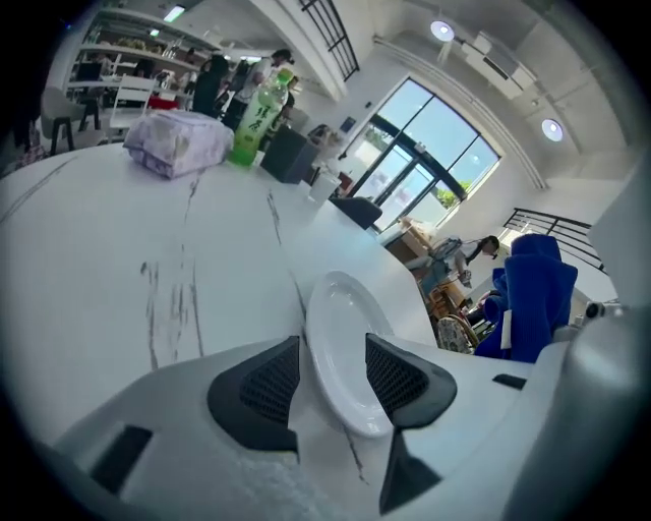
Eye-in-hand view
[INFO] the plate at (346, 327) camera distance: 16.2 cm
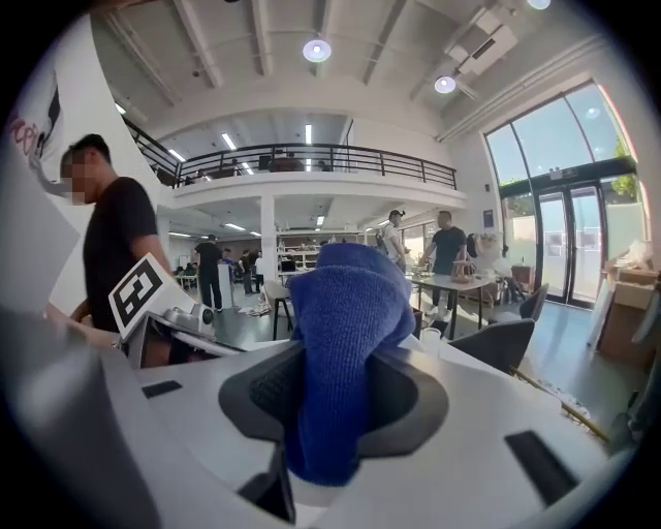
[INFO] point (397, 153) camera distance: 348.4 cm
